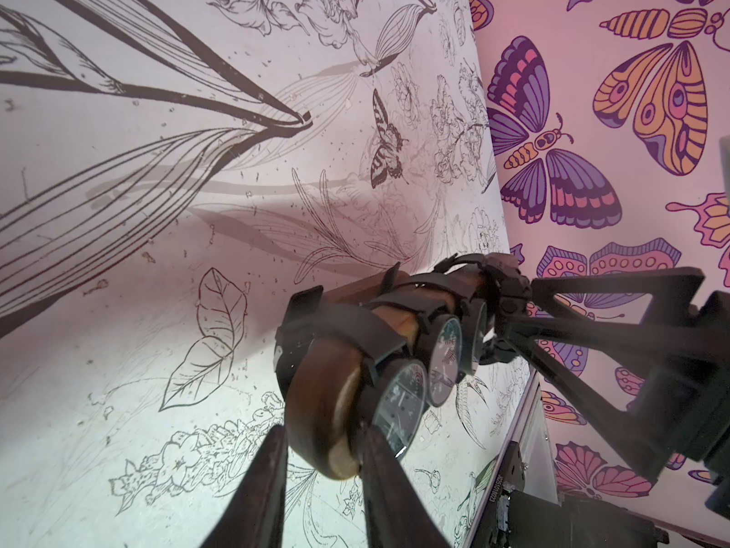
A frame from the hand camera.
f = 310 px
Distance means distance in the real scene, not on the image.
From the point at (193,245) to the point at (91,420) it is 0.08 m.
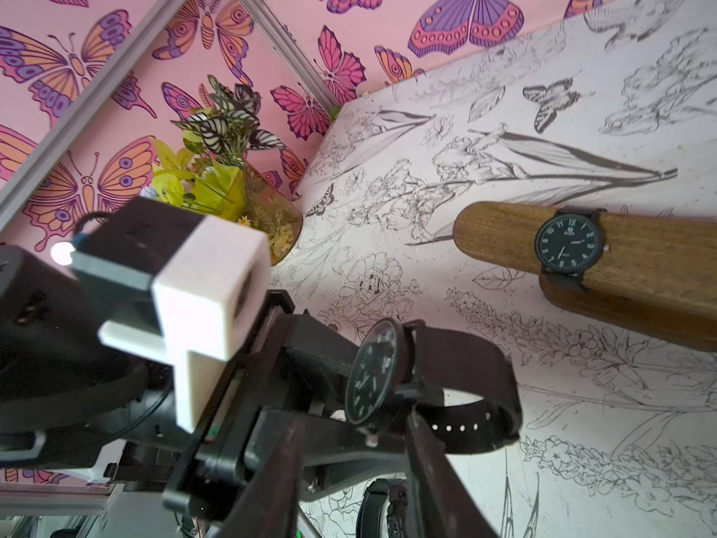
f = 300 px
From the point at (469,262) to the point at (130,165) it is 0.65 m.
